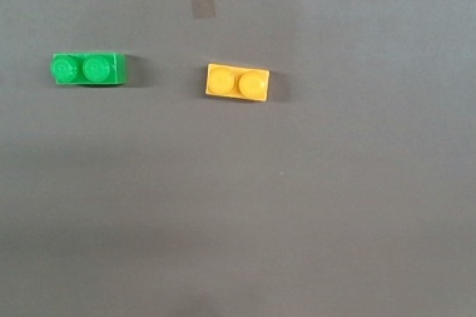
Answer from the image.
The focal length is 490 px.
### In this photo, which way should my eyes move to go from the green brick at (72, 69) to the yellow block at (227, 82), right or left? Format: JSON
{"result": "right"}

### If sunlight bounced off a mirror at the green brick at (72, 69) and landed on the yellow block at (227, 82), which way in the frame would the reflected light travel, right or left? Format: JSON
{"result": "right"}

